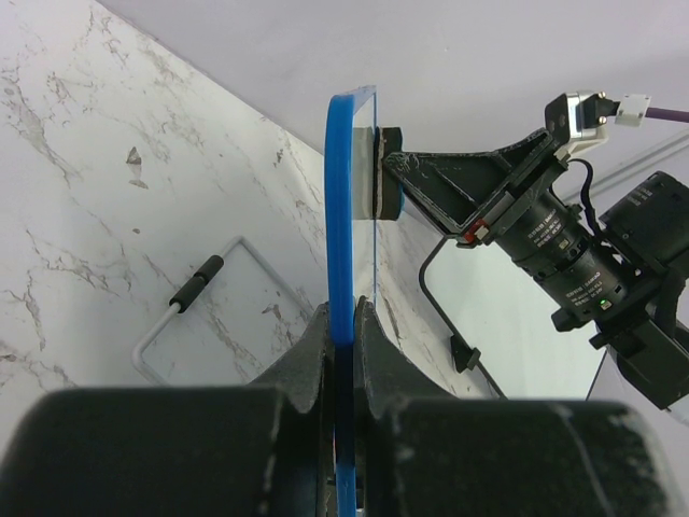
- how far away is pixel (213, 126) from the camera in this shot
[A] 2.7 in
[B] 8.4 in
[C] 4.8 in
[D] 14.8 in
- D
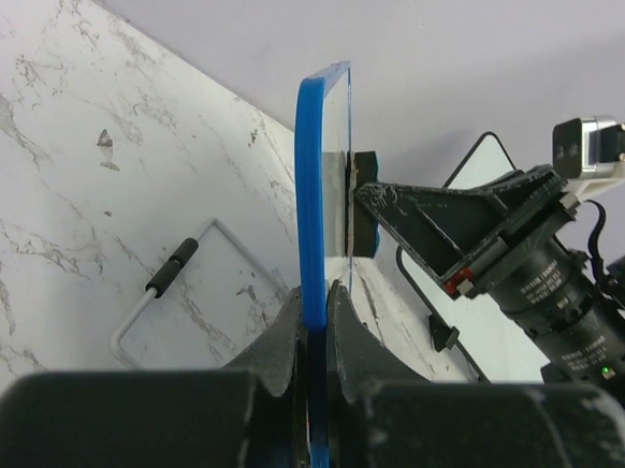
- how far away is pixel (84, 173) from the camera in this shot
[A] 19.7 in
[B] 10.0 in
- B
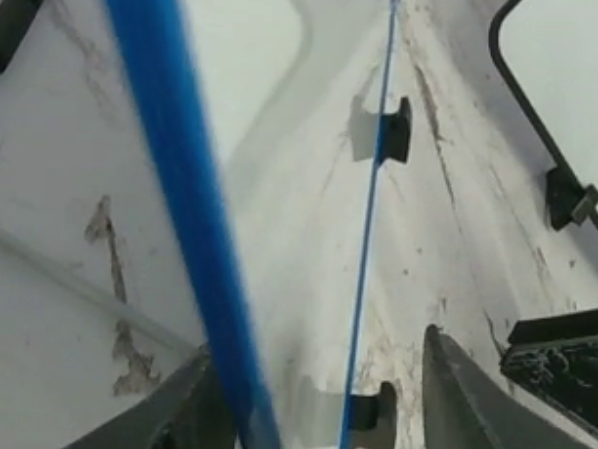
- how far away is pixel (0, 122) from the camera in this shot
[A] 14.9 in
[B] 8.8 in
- B
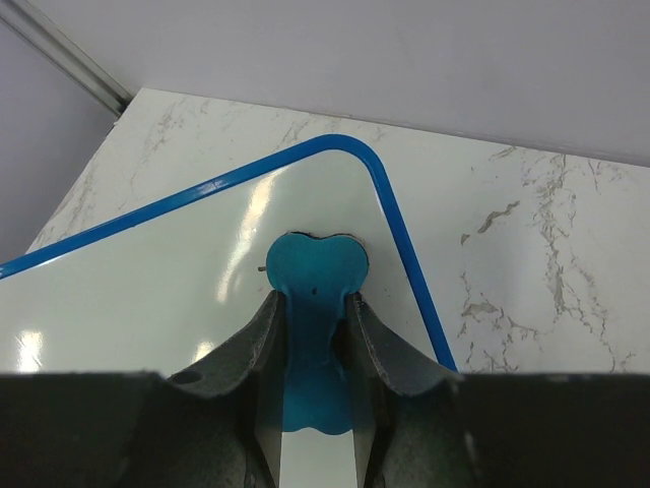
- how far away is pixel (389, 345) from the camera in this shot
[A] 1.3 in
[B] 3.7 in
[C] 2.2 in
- B
